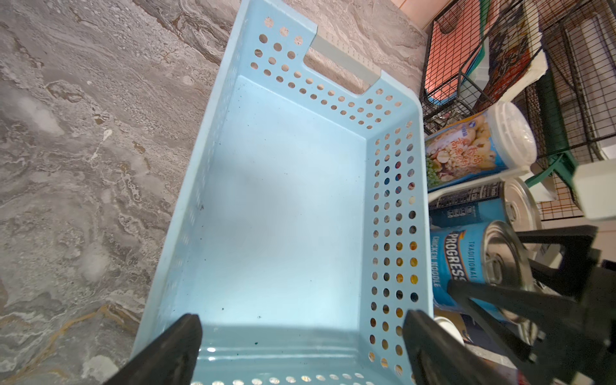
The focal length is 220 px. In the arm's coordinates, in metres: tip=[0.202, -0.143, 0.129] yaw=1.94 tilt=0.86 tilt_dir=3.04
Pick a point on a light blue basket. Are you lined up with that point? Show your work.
Light blue basket: pixel (283, 200)
Where the gripper would land if it went straight down: (244, 288)
Gap right in the picture: about 0.035 m
Gap up in the picture: about 0.081 m
Picture right, in the arm's axes = (cos(yaw), sin(yaw)) = (cos(1.94), sin(1.94)) = (-0.361, 0.933)
Picture up, in the arm's axes = (-sin(yaw), cos(yaw)) = (-0.933, -0.361)
Move = gap right * picture right + gap up * picture up = 0.035 * (-0.361, 0.933) + 0.081 * (-0.933, -0.361) = (-0.088, 0.003) m
Target = tip + move = (0.202, -0.143) + (-0.088, 0.003) = (0.114, -0.140) m
Distance to move = sqrt((-0.088)^2 + 0.003^2) = 0.088 m
Lined up (within 0.02 m)? 0.088 >= 0.02, so no
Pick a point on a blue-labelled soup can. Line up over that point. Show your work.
Blue-labelled soup can: pixel (466, 263)
Where the gripper would land if it went straight down: (244, 288)
Gap right in the picture: about 0.167 m
Gap up in the picture: about 0.019 m
Picture right, in the arm's axes = (cos(yaw), sin(yaw)) = (cos(1.94), sin(1.94)) = (-0.361, 0.933)
Picture up, in the arm's axes = (-sin(yaw), cos(yaw)) = (-0.933, -0.361)
Move = gap right * picture right + gap up * picture up = 0.167 * (-0.361, 0.933) + 0.019 * (-0.933, -0.361) = (-0.078, 0.149) m
Target = tip + move = (0.202, -0.143) + (-0.078, 0.149) = (0.124, 0.006) m
Distance to move = sqrt((-0.078)^2 + 0.149^2) = 0.168 m
Lined up before the move (within 0.02 m)? 0.168 >= 0.02, so no
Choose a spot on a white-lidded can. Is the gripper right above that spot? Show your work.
White-lidded can: pixel (466, 150)
Where the gripper would land if it went straight down: (244, 288)
Gap right in the picture: about 0.189 m
Gap up in the picture: about 0.121 m
Picture right, in the arm's axes = (cos(yaw), sin(yaw)) = (cos(1.94), sin(1.94)) = (-0.361, 0.933)
Picture up, in the arm's axes = (-sin(yaw), cos(yaw)) = (-0.933, -0.361)
Move = gap right * picture right + gap up * picture up = 0.189 * (-0.361, 0.933) + 0.121 * (-0.933, -0.361) = (-0.181, 0.133) m
Target = tip + move = (0.202, -0.143) + (-0.181, 0.133) = (0.021, -0.010) m
Distance to move = sqrt((-0.181)^2 + 0.133^2) = 0.225 m
Lined up (within 0.02 m)? 0.225 >= 0.02, so no
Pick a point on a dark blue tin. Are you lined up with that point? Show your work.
Dark blue tin: pixel (476, 206)
Where the gripper would land if it went straight down: (244, 288)
Gap right in the picture: about 0.234 m
Gap up in the picture: about 0.076 m
Picture right, in the arm's axes = (cos(yaw), sin(yaw)) = (cos(1.94), sin(1.94)) = (-0.361, 0.933)
Picture up, in the arm's axes = (-sin(yaw), cos(yaw)) = (-0.933, -0.361)
Move = gap right * picture right + gap up * picture up = 0.234 * (-0.361, 0.933) + 0.076 * (-0.933, -0.361) = (-0.155, 0.191) m
Target = tip + move = (0.202, -0.143) + (-0.155, 0.191) = (0.047, 0.048) m
Distance to move = sqrt((-0.155)^2 + 0.191^2) = 0.246 m
Lined up (within 0.02 m)? 0.246 >= 0.02, so no
